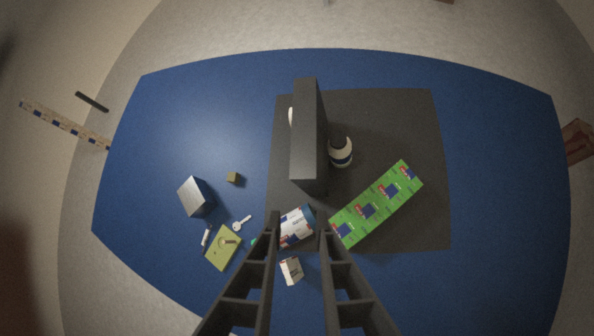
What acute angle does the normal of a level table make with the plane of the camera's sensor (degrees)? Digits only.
68

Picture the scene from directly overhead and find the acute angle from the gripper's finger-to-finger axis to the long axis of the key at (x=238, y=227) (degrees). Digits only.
35

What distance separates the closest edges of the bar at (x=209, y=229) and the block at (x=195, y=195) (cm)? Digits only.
2.1

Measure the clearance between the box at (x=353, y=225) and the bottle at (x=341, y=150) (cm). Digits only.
6.9

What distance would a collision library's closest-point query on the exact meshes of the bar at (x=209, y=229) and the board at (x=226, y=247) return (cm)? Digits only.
1.2

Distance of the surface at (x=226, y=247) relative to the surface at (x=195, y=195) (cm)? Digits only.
13.6

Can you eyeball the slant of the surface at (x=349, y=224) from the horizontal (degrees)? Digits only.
0

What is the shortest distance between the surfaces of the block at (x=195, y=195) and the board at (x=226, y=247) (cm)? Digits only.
4.8

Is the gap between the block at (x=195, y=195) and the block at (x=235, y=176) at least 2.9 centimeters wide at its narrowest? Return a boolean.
true

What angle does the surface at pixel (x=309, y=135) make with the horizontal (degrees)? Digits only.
0

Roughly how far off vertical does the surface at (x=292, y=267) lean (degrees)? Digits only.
0

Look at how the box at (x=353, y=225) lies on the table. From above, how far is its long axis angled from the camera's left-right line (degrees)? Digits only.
36

